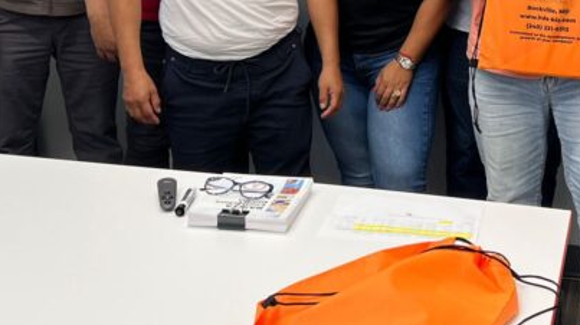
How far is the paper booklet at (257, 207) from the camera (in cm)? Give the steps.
Opposite edges: (191, 200), (305, 205)
Physical size: about 22.1 cm
Size in the image = sqrt((305 - 191)^2 + (205 - 200)^2) = 114 px
Focal length: about 1020 px
Distance = focal length * physical size / size in the image = 1020 * 22.1 / 114 = 197.7 cm
